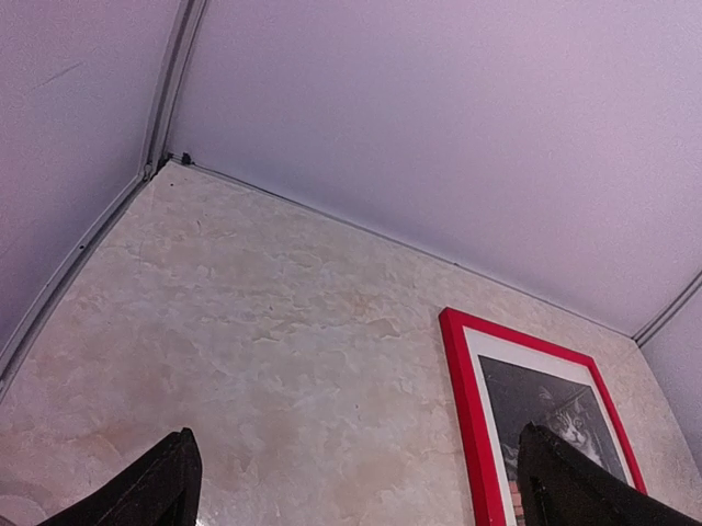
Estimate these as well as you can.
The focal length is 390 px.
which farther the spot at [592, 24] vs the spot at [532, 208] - the spot at [532, 208]
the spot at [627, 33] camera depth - 41 centimetres
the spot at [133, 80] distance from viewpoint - 36 centimetres
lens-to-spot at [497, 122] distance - 52 centimetres
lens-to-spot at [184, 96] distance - 49 centimetres
